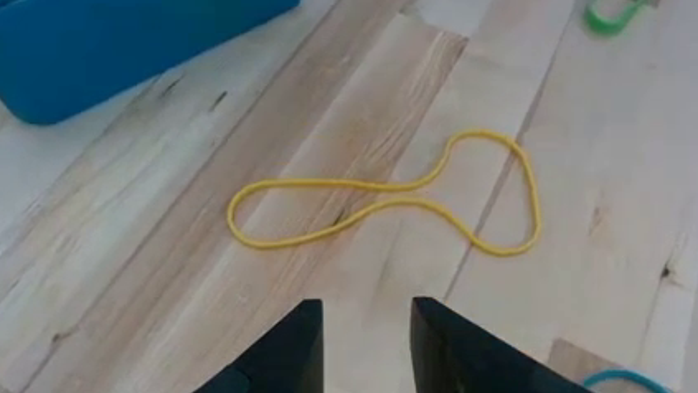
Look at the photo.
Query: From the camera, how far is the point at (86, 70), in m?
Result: It's roughly 0.239 metres from the lens.
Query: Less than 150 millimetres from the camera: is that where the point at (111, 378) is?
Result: no
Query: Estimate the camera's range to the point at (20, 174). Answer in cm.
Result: It's 23.6 centimetres away.
